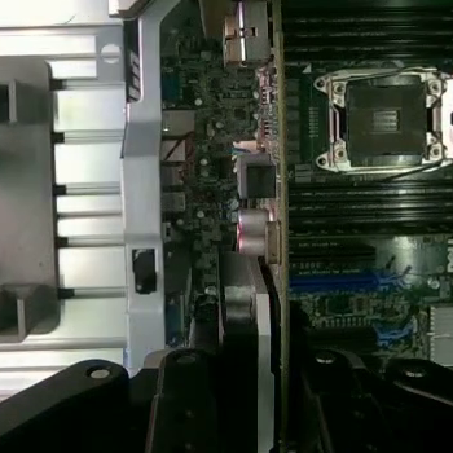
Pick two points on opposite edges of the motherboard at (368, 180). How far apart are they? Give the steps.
Actual size: about 25.7 cm
Endpoints: (368, 0), (368, 355)
Apparent size = 355 - 0 = 355 px
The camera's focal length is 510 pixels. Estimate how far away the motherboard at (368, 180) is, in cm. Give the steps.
Distance from the camera = focal length * actual size / apparent size = 510 * 25.7 / 355 = 36.9 cm
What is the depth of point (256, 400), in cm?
11.5
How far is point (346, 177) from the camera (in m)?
0.368
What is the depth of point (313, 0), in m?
0.361
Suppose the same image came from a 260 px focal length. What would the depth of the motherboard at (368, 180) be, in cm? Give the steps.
Distance from the camera = focal length * actual size / apparent size = 260 * 25.7 / 355 = 18.8 cm
